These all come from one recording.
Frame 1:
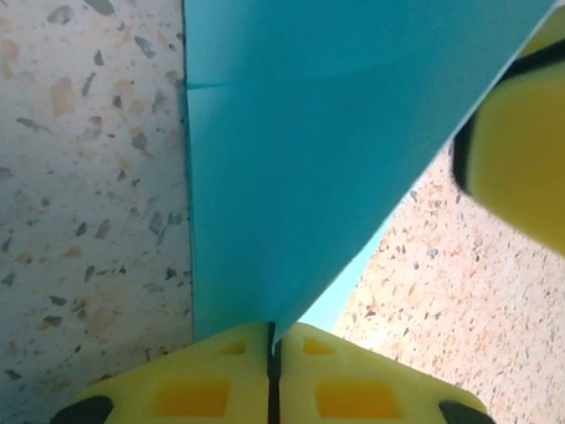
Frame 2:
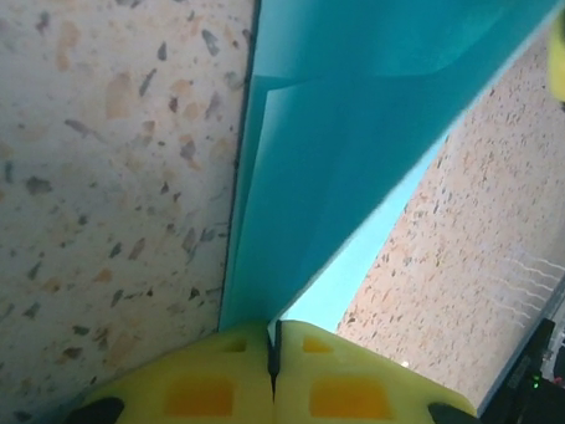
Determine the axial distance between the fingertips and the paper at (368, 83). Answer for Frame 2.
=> The along-axis distance from the fingertips to the paper at (368, 83) works out to 1.5 cm.
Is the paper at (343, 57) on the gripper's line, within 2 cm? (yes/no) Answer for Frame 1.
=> No.
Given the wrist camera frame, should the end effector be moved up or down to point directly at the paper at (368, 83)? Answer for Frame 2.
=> To point right at the paper at (368, 83), the image-frame shift for the gripper is up.
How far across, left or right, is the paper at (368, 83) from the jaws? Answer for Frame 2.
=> The side-to-side move that centers the gripper on the paper at (368, 83) is 1.6 cm to the right.
